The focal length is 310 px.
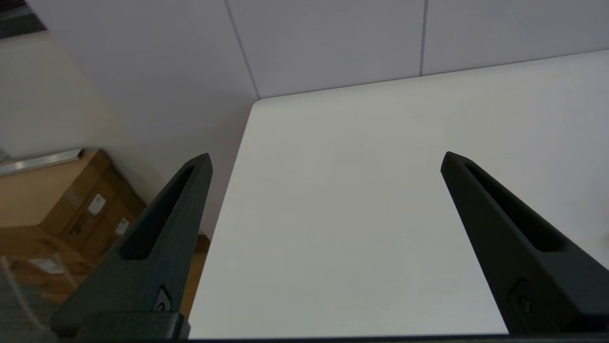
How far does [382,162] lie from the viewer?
55.6cm

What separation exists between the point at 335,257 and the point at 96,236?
921 mm

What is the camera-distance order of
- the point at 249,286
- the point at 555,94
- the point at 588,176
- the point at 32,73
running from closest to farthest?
1. the point at 249,286
2. the point at 588,176
3. the point at 555,94
4. the point at 32,73

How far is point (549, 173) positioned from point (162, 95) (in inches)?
33.33

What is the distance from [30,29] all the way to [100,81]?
192 mm

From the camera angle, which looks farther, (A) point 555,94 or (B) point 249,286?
(A) point 555,94

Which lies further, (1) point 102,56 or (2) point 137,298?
(1) point 102,56

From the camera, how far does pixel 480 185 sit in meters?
0.098

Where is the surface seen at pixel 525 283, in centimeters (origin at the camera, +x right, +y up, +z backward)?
(5.4, -2.7, -7.6)

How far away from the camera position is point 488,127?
572 mm

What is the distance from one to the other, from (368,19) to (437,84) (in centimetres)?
21.3

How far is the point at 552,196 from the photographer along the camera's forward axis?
0.452 metres

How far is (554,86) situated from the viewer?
62.3 centimetres

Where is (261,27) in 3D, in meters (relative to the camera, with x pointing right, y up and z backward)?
(-0.101, 0.317, -0.656)

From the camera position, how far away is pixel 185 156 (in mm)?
954

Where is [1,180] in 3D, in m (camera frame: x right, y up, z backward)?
(-1.020, -0.017, -1.010)

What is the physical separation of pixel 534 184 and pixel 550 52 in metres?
0.410

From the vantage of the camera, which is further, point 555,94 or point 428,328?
point 555,94

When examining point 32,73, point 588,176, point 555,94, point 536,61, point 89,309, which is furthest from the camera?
point 32,73

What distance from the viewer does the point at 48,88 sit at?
85.8 centimetres

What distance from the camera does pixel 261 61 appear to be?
0.709 m

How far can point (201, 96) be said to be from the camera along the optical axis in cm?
78.5

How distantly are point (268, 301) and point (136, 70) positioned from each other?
0.652 meters
